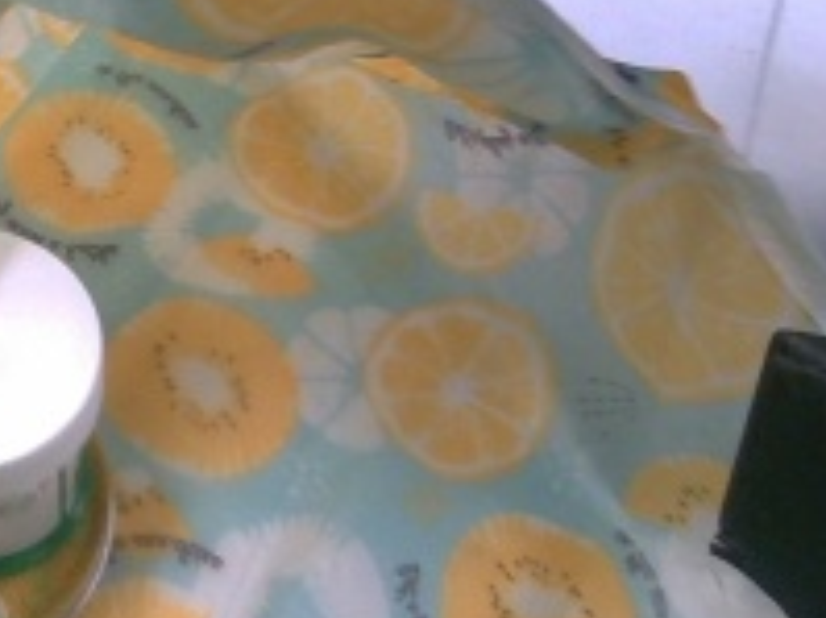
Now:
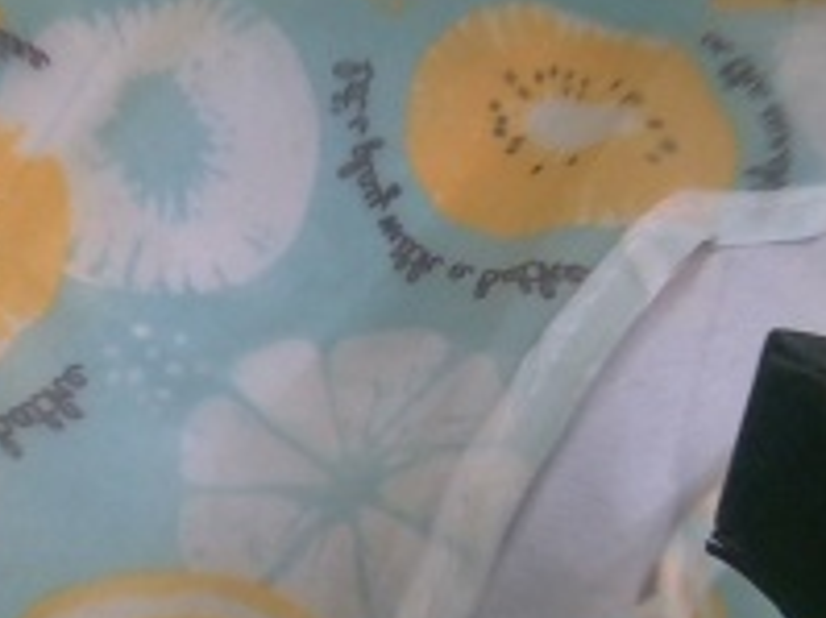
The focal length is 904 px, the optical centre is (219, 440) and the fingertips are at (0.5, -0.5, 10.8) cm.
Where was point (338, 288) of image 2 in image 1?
out of view
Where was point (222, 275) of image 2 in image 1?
out of view
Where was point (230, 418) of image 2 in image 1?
out of view
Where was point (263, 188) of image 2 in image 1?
out of view
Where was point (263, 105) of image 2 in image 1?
[356, 599]
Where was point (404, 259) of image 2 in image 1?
out of view
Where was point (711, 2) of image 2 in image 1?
[619, 511]
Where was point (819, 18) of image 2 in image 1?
[684, 535]
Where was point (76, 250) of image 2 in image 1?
out of view
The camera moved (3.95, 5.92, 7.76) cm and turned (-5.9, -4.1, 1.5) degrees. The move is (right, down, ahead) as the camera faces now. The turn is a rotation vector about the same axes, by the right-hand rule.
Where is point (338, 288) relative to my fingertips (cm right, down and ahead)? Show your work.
In image 1: out of view, so can't triangulate
Estimated depth ≈ 11.7 cm
Right of the camera = (x − centre x) × depth ÷ focal length = (338 − 219) × 11.7 ÷ 904 = 1.5 cm
Down from the camera = (y − centre y) × depth ÷ focal length = (288 − 440) × 11.7 ÷ 904 = -2.0 cm
From the fingertips = (right, down, depth) − fingertips = (1.5, -2.0, 11.7) − (0.5, -0.5, 10.8) = (1.0, -1.5, 0.9) cm
Would closing now pinch that exact spot? maybe
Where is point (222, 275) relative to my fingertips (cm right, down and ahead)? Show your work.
In image 1: out of view, so can't triangulate
Estimated depth ≈ 11.6 cm
Right of the camera = (x − centre x) × depth ÷ focal length = (222 − 219) × 11.6 ÷ 904 = 0.0 cm
Down from the camera = (y − centre y) × depth ÷ focal length = (275 − 440) × 11.6 ÷ 904 = -2.1 cm
From the fingertips = (right, down, depth) − fingertips = (0.0, -2.1, 11.6) − (0.5, -0.5, 10.8) = (-0.5, -1.6, 0.8) cm
Would closing now pinch that exact spot? maybe
